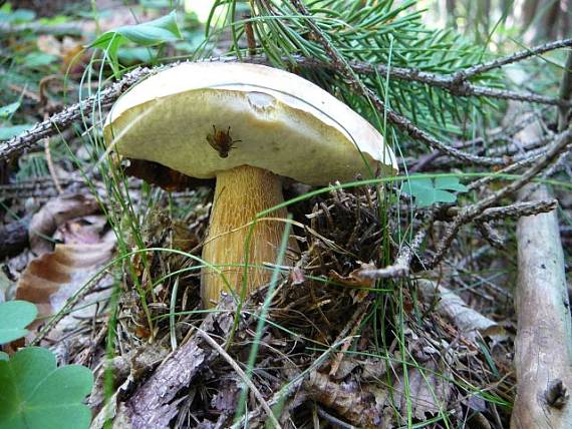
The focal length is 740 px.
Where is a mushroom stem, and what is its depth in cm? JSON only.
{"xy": [236, 231], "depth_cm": 28.5}
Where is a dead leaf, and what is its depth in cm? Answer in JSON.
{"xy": [67, 267], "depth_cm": 35.1}
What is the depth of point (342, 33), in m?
0.308
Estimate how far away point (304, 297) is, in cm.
26.0
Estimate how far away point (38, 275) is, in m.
0.338
